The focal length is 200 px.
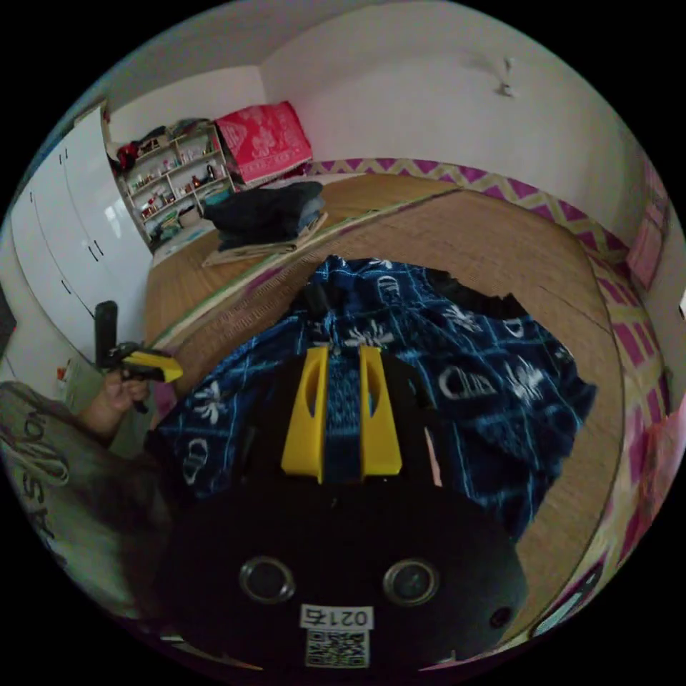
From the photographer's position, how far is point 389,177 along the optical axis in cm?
154.6

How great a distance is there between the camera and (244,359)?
0.411 m

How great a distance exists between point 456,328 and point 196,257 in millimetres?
1272

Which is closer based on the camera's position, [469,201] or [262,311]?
[262,311]

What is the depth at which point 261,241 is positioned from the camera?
0.675 m

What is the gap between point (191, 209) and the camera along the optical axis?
79.50 inches

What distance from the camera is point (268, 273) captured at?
627 millimetres

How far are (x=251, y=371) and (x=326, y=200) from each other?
4.107ft

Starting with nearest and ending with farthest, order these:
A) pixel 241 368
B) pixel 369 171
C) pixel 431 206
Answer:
pixel 241 368 < pixel 431 206 < pixel 369 171

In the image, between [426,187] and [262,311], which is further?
[426,187]

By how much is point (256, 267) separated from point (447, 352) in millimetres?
658

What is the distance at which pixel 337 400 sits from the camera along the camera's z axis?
33.9 centimetres

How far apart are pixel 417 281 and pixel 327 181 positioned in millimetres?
2016

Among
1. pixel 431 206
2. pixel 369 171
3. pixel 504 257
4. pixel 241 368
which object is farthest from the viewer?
pixel 369 171

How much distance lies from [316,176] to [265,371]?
9.815 feet

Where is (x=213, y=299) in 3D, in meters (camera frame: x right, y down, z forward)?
(-0.429, -0.166, 0.592)

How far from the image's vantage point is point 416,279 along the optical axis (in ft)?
1.592

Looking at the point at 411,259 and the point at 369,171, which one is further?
the point at 369,171

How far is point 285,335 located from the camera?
436 millimetres

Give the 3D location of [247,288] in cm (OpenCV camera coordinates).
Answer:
(-29.8, -19.3, 59.5)

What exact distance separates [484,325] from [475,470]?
0.295 meters

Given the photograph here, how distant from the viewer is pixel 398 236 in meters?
0.677

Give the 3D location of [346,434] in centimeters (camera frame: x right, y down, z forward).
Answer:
(1.1, 13.7, 30.5)
